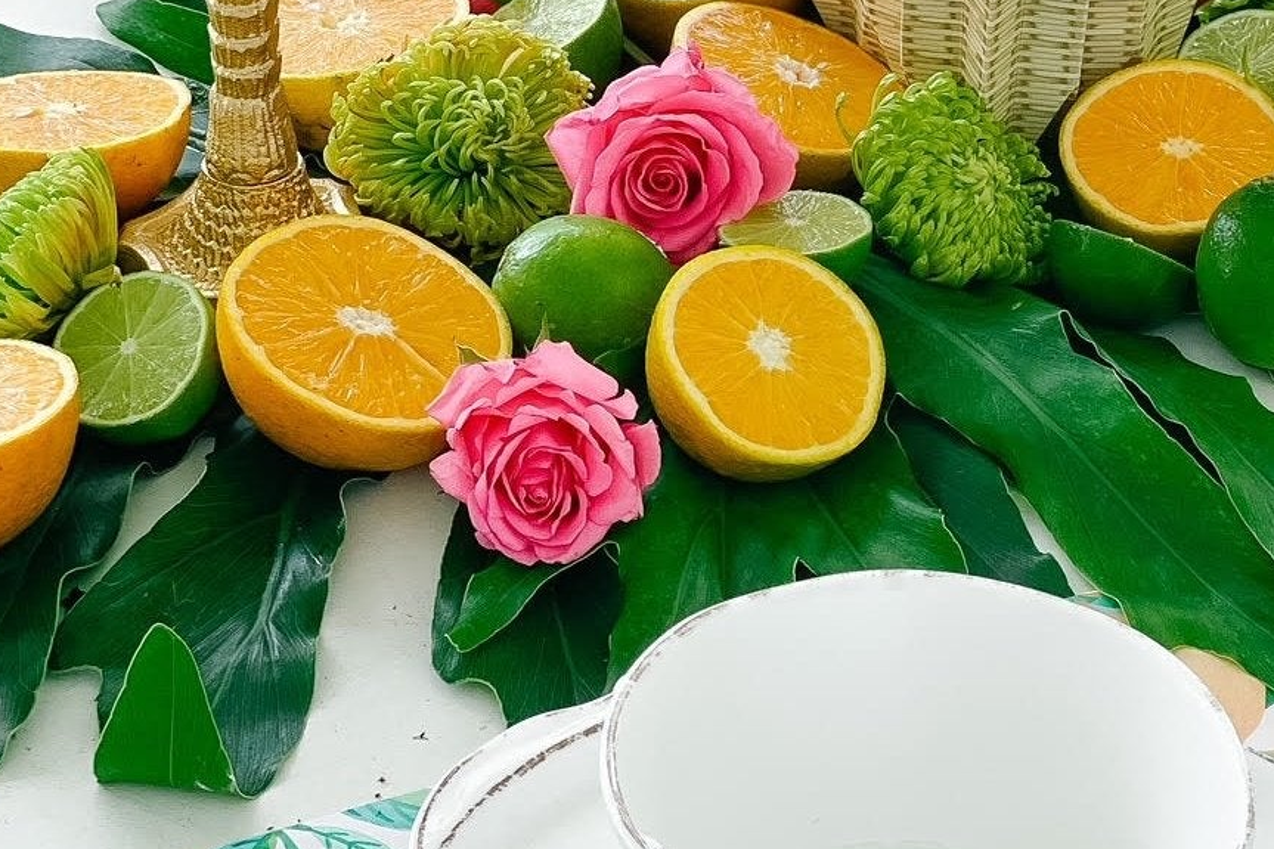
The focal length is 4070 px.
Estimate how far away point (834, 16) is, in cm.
129.2
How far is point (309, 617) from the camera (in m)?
1.11
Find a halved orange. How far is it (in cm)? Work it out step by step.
Pixel: (350, 338)
Edges: (219, 331), (511, 347)
Apparent size = √((511 - 219)² + (347 - 331)²) = 292 px
True size ≈ 8.3 cm
Distance from the camera = focal length × true size / apparent size = 4070 × 8.3 / 292 = 115.7 cm
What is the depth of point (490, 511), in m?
1.11
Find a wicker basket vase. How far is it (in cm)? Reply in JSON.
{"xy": [1009, 8], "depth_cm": 122.5}
